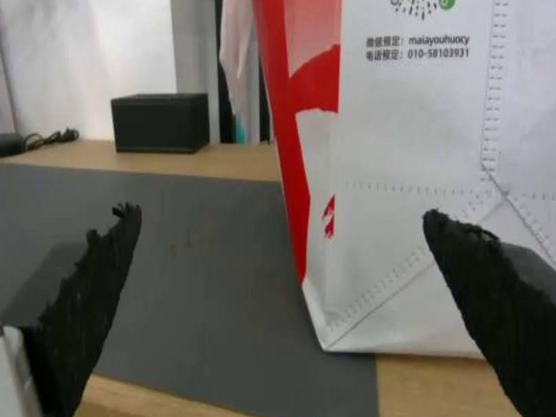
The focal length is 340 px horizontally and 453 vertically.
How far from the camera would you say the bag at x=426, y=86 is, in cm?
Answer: 20.9 cm
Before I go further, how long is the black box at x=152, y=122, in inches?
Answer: 8.8 in
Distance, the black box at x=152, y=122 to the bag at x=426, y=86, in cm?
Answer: 67.6 cm
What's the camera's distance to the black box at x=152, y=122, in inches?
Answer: 30.8 in
